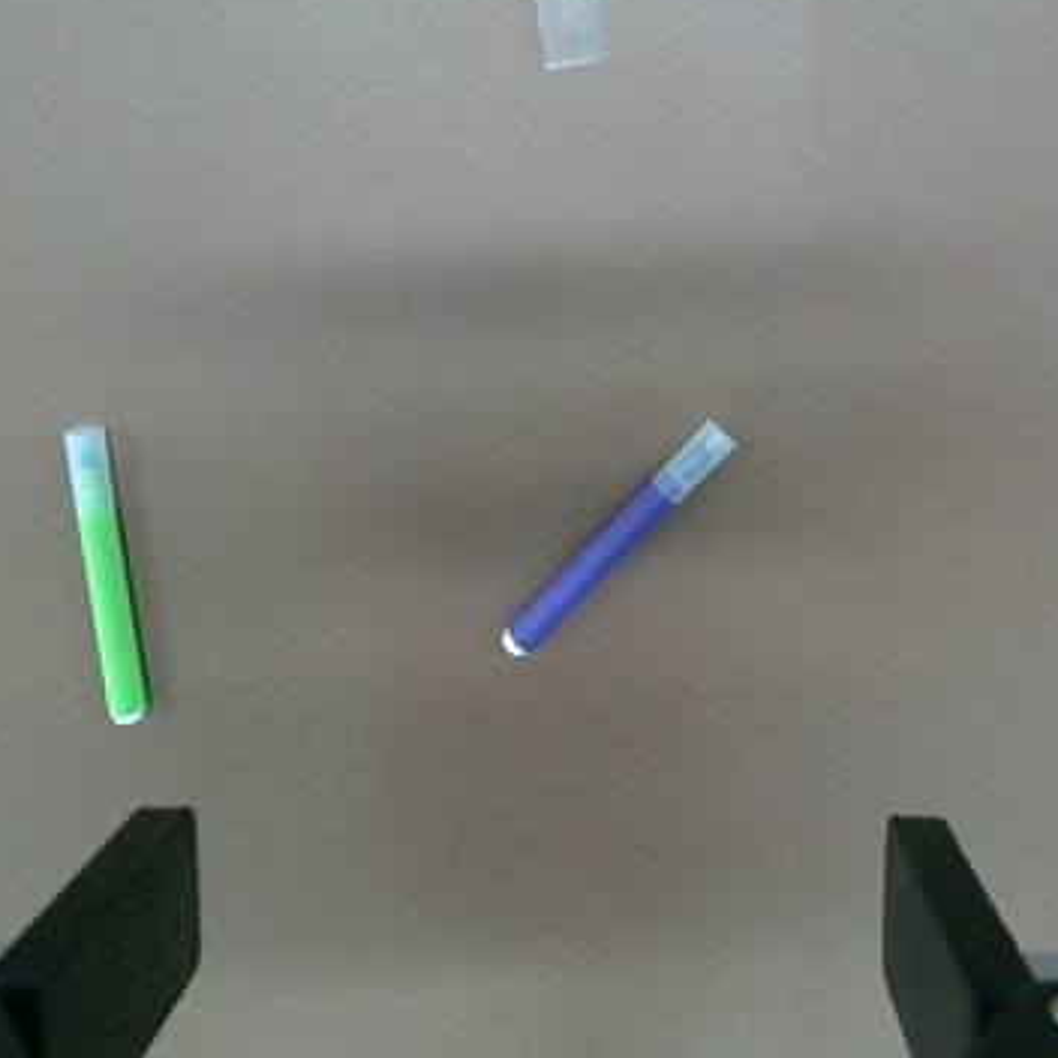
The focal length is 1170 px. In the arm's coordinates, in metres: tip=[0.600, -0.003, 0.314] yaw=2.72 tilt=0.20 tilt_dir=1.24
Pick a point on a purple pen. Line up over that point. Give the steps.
Purple pen: pixel (617, 542)
Where the gripper would land: (577, 328)
Error right in the picture ≈ 0.014 m
Error up in the picture ≈ -0.090 m
Picture right, in the arm's axes = (cos(yaw), sin(yaw)) = (cos(2.72), sin(2.72)) = (-0.912, 0.409)
Picture up, in the arm's axes = (-sin(yaw), cos(yaw)) = (-0.409, -0.912)
Move = error right × picture right + error up × picture up = 0.014 × (-0.912, 0.409) + (-0.090) × (-0.409, -0.912) = (0.024, 0.088) m
Target = tip + move = (0.600, -0.003) + (0.024, 0.088) = (0.624, 0.085) m
Distance to move = √(0.024² + 0.088²) = 0.091 m
Lined up already (within 0.02 m)? 0.091 ≥ 0.02, so no
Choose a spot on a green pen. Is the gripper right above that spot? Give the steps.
Green pen: pixel (106, 575)
Where the gripper would land: (577, 328)
Error right in the picture ≈ -0.200 m
Error up in the picture ≈ -0.099 m
Picture right, in the arm's axes = (cos(yaw), sin(yaw)) = (cos(2.72), sin(2.72)) = (-0.912, 0.409)
Picture up, in the arm's axes = (-sin(yaw), cos(yaw)) = (-0.409, -0.912)
Move = error right × picture right + error up × picture up = -0.200 × (-0.912, 0.409) + (-0.099) × (-0.409, -0.912) = (0.223, 0.008) m
Target = tip + move = (0.600, -0.003) + (0.223, 0.008) = (0.823, 0.005) m
Distance to move = √(0.223² + 0.008²) = 0.223 m
Lined up (within 0.02 m)? 0.223 ≥ 0.02, so no
